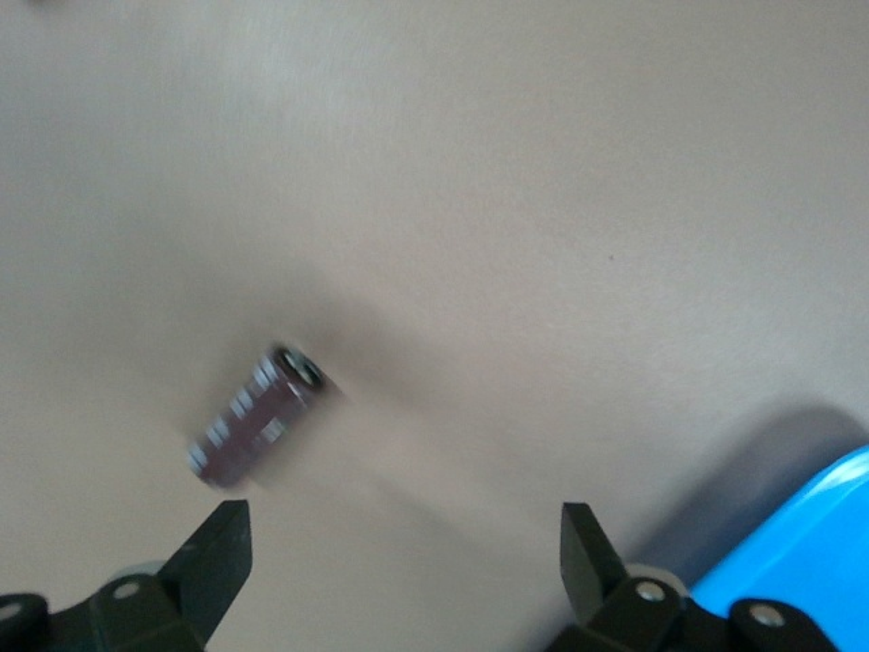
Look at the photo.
the dark brown capacitor at pixel (x=254, y=417) end-to-end length	7 centimetres.
